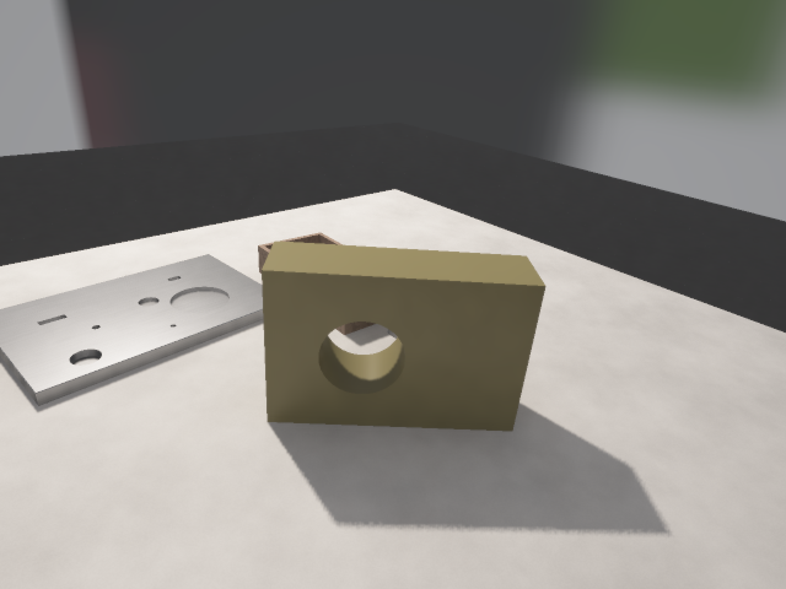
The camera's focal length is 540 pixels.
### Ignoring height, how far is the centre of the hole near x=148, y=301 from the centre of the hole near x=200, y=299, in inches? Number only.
1.5

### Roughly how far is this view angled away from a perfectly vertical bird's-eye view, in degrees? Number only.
63

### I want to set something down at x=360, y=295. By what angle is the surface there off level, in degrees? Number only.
90

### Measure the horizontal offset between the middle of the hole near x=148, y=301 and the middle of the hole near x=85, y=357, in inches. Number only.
3.2

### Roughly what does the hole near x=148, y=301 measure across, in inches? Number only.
0.6

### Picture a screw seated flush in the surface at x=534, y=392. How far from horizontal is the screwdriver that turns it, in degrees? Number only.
90

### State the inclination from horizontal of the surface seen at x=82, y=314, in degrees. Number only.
0

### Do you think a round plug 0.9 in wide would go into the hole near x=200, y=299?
Yes

